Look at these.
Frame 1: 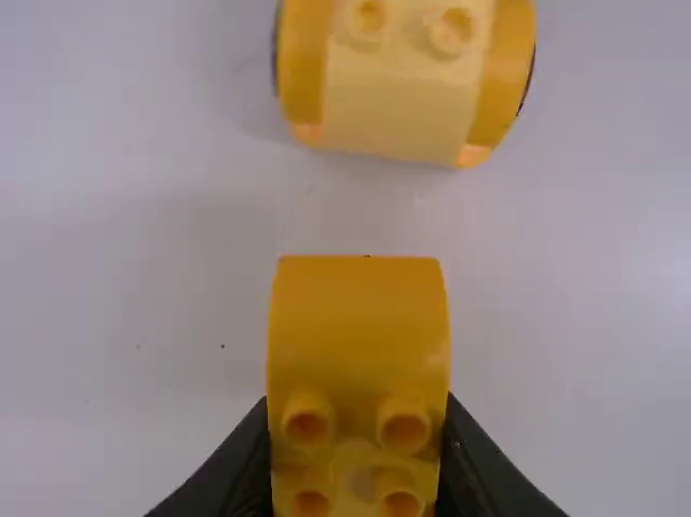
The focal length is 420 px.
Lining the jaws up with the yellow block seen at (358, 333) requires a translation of 0.0 centimetres right and 3.0 centimetres up.
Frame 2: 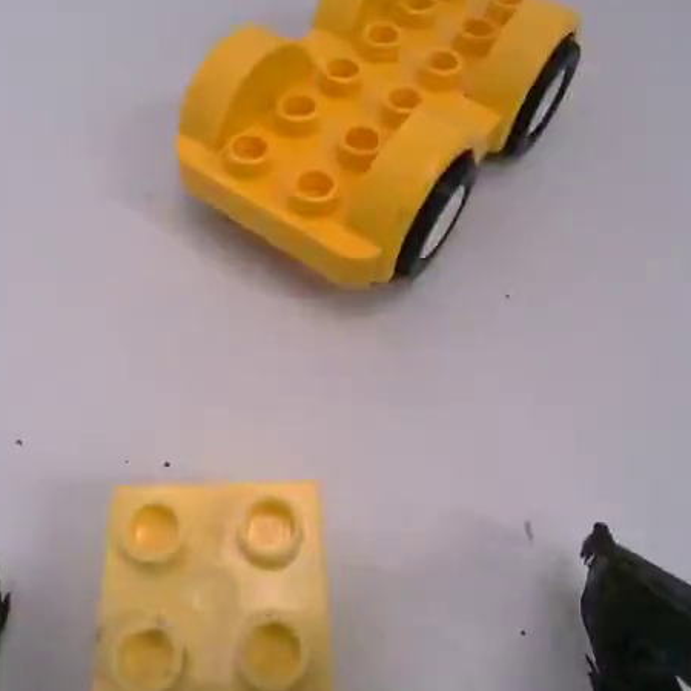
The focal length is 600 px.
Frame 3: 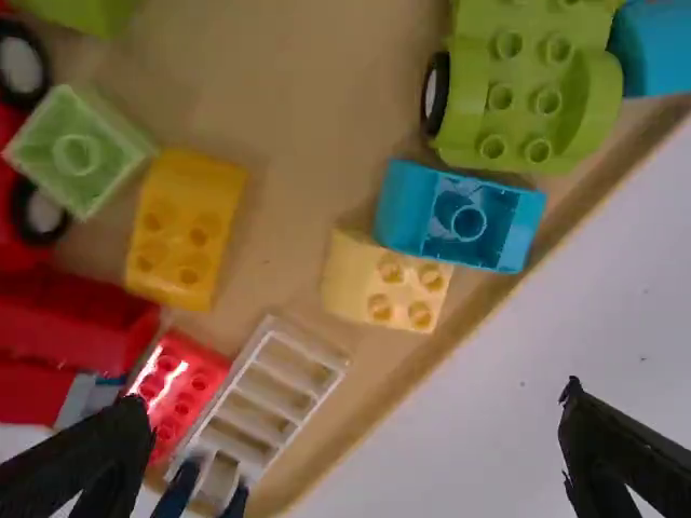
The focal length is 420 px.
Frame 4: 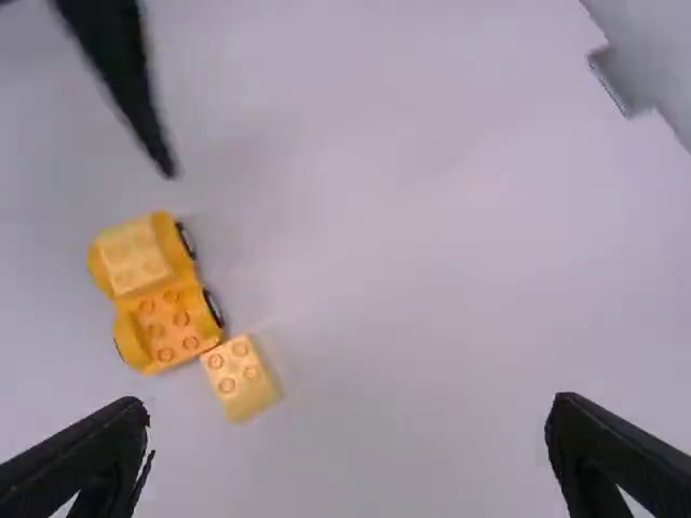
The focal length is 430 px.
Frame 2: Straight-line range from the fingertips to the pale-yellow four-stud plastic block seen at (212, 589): 1.7 centimetres.
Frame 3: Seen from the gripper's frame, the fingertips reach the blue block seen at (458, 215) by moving 3.8 centimetres right, 2.0 centimetres up and 7.7 centimetres forward.
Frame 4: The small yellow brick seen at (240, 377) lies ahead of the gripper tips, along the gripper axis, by 13.0 centimetres.
